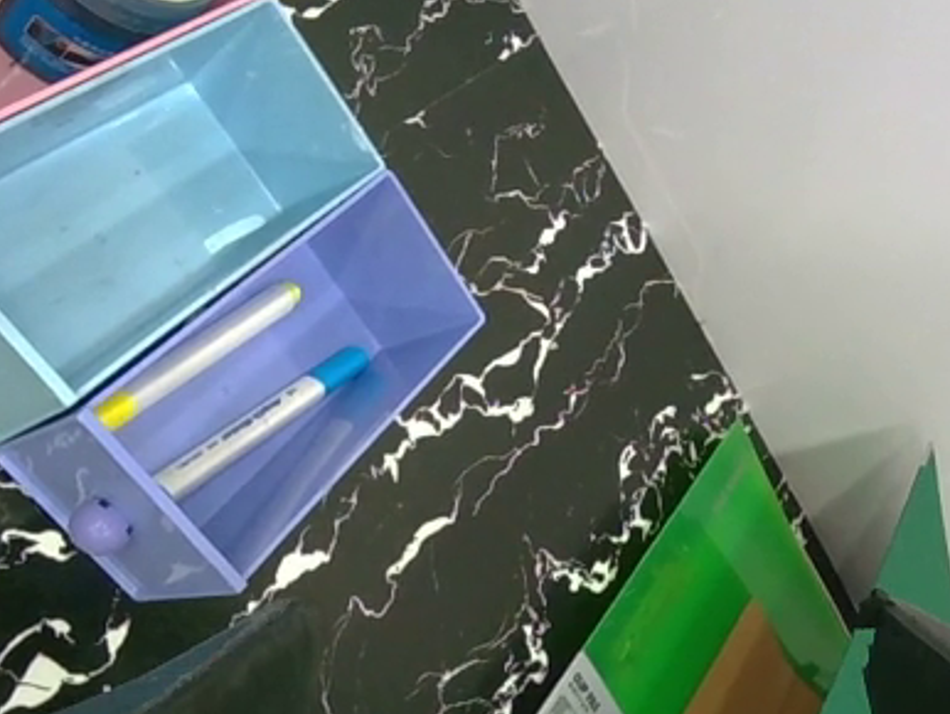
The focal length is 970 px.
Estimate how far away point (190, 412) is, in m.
0.382
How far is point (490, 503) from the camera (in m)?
0.501
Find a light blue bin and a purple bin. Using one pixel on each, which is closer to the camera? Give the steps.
Light blue bin: pixel (57, 240), depth: about 35.4 cm
Purple bin: pixel (385, 294), depth: about 43.2 cm
Comparison: 35.4 < 43.2
Answer: light blue bin
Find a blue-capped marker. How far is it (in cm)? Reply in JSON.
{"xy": [281, 409], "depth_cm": 40.2}
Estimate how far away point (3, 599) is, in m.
0.328
